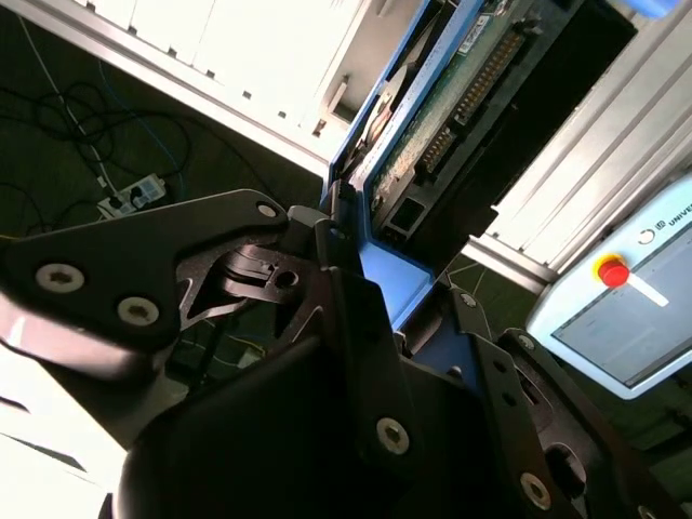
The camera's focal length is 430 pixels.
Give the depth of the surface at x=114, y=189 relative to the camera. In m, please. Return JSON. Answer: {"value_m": 1.374}
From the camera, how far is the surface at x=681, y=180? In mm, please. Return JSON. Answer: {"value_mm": 438}
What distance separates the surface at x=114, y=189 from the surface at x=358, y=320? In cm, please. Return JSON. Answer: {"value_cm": 150.8}
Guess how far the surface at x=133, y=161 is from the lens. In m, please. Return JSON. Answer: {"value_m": 1.326}
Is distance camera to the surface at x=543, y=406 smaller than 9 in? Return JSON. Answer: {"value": true}
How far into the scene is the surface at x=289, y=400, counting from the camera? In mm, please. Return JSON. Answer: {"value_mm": 71}
